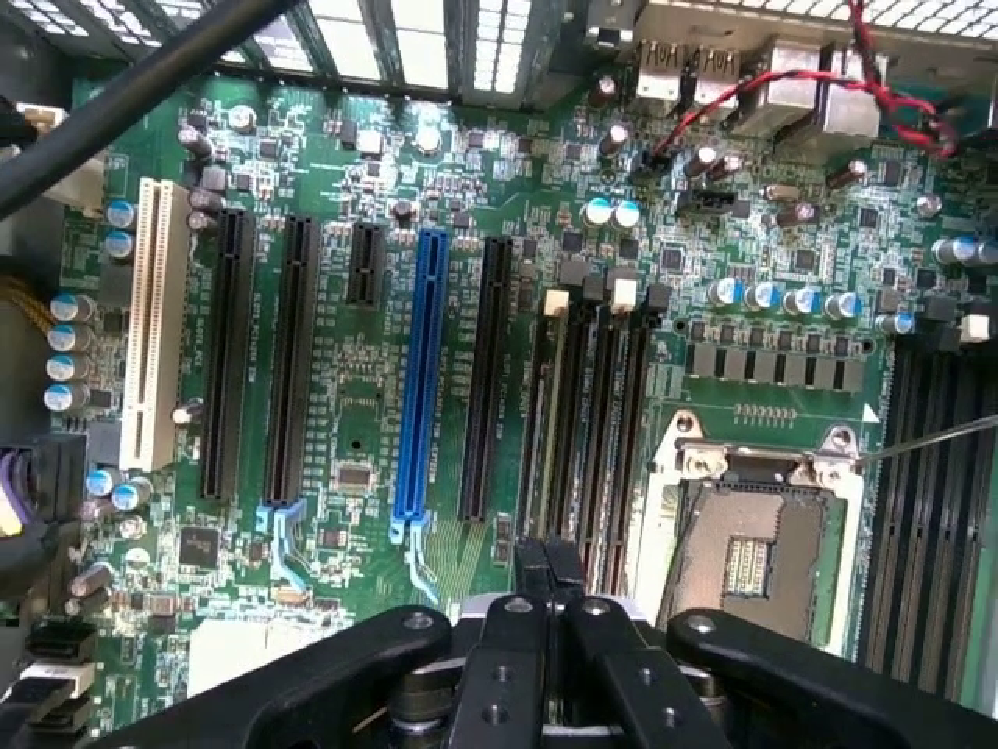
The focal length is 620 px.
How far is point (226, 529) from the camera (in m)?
0.198
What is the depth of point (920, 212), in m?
0.208
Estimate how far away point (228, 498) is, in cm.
19.3
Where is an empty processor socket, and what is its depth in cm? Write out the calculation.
Position in the image: (749, 539)
Opposite edges: (680, 542), (814, 566)
Apparent size = sqrt((814 - 680)^2 + (566 - 542)^2) = 136 px
Real size ≈ 4.9 cm
Depth = focal length * real size / apparent size = 620 * 4.9 / 136 = 22.3 cm
